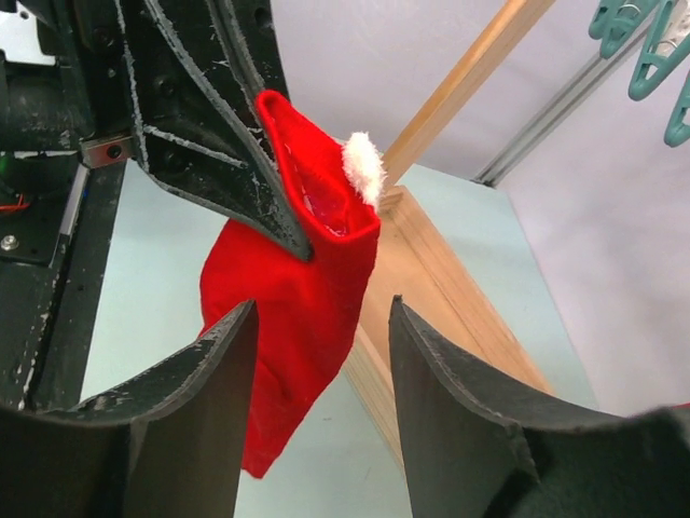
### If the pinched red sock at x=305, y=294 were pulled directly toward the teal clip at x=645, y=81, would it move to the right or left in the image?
right

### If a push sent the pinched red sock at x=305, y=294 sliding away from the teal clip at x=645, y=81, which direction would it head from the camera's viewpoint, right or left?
left

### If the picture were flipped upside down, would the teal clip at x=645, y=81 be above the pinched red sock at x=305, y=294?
no

